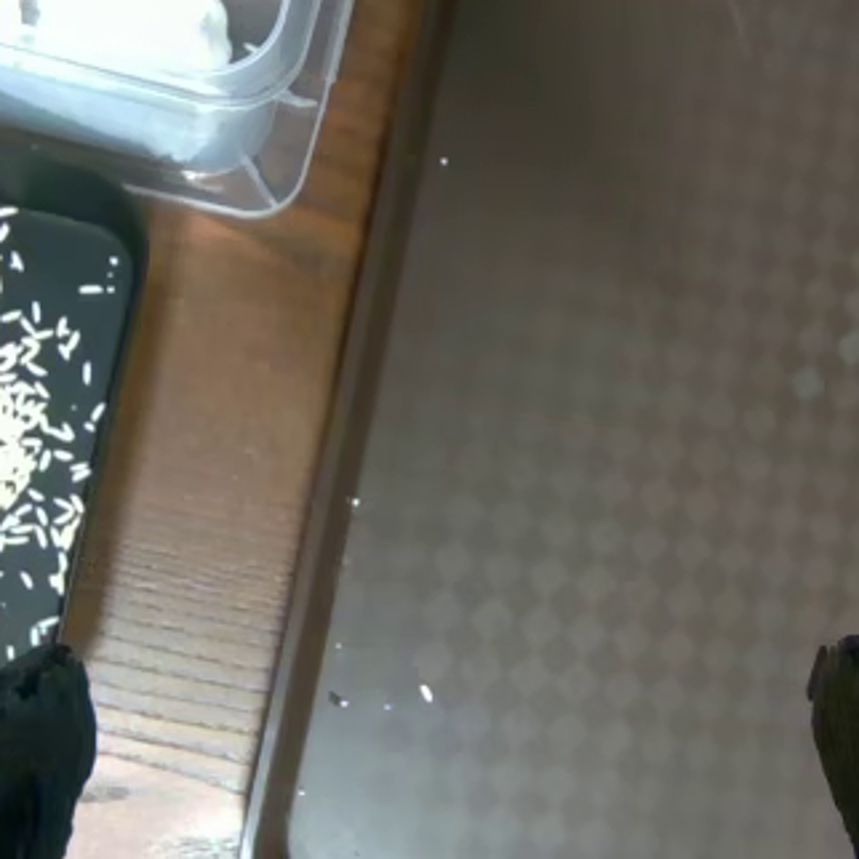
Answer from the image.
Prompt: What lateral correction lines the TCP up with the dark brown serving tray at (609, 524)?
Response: 0.059 metres to the right

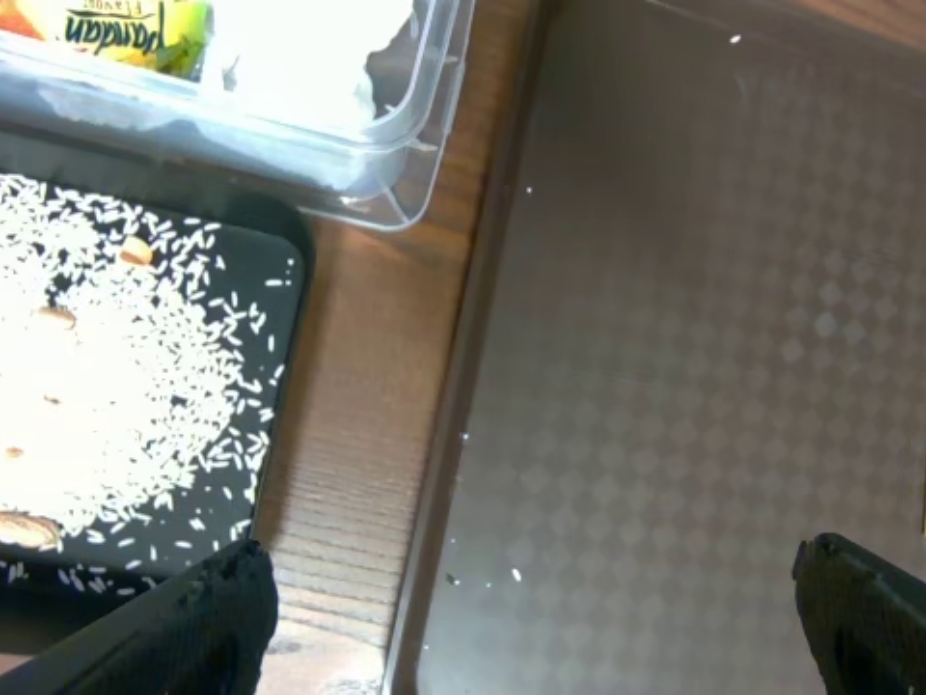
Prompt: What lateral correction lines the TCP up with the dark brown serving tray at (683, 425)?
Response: 0.078 metres to the right

